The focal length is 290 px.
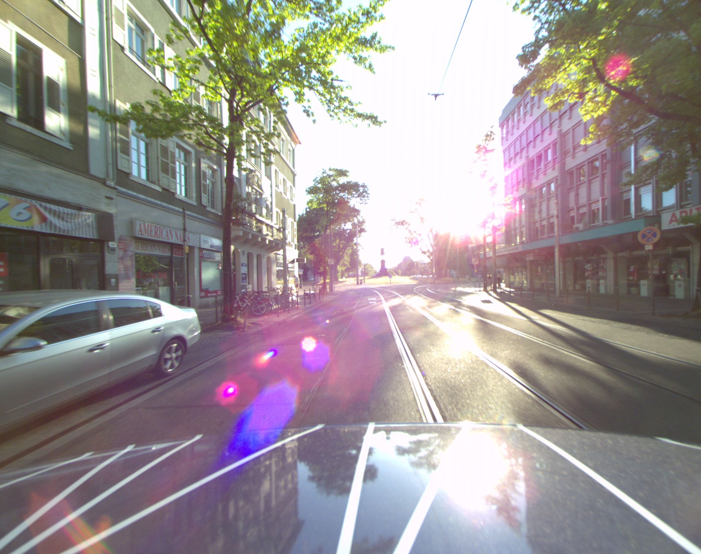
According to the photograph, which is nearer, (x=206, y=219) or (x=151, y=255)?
(x=151, y=255)

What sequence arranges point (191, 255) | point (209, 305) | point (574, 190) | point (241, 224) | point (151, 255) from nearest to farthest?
point (151, 255) < point (191, 255) < point (209, 305) < point (241, 224) < point (574, 190)

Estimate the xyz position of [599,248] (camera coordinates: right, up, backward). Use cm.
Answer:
(1626, 184, -1747)

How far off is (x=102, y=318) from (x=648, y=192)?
76.6 feet

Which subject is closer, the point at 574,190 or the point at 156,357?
the point at 156,357

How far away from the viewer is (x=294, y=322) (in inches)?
451

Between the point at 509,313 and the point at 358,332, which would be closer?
the point at 358,332

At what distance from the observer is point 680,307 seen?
957 cm

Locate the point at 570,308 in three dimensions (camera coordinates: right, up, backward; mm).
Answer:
(8937, -1280, -10911)

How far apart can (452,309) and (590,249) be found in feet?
43.8

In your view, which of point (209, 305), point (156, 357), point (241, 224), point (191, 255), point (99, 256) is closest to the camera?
point (156, 357)

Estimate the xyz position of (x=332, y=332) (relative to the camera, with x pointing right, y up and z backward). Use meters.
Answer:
(-0.48, -1.72, -8.90)

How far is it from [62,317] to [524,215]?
32.3 m

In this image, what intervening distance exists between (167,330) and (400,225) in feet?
198

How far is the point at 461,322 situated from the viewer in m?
8.92

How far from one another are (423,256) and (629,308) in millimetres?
64129

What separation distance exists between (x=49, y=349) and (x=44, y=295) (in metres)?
4.45

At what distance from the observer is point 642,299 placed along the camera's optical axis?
40.0 feet

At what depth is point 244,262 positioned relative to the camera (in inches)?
772

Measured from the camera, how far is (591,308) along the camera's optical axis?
437 inches

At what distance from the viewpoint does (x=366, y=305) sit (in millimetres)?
16640

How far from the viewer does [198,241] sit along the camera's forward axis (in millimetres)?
14593

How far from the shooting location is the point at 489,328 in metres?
7.76
